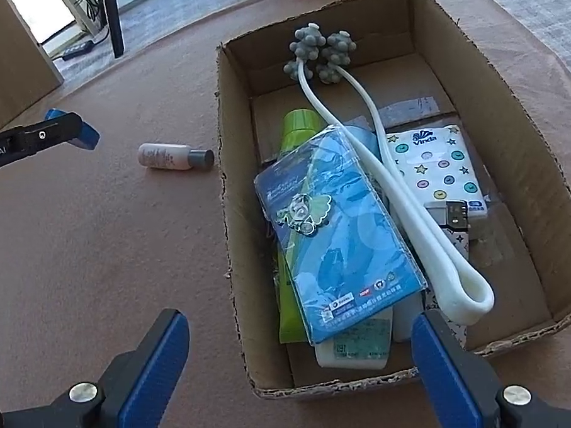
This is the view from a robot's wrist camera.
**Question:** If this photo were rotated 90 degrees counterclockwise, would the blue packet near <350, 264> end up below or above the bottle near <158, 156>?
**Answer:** above

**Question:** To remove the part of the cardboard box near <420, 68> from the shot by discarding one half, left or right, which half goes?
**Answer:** right

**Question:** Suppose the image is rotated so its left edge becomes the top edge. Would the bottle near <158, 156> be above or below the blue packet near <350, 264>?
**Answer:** above

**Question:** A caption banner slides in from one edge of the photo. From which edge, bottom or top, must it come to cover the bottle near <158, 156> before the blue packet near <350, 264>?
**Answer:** top

